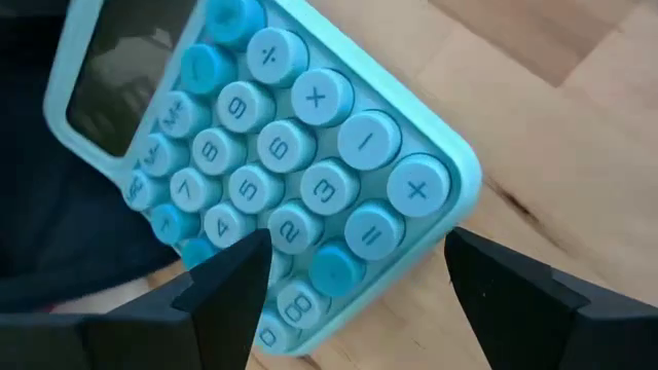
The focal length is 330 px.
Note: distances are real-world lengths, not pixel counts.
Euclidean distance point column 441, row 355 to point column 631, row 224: 7.7 cm
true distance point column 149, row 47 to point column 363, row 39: 8.2 cm
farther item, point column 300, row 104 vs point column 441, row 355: Point column 441, row 355
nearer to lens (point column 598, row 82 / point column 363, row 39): Point column 598, row 82
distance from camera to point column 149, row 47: 12.6 cm
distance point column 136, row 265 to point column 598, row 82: 20.1 cm
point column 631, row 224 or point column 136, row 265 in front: Point column 631, row 224
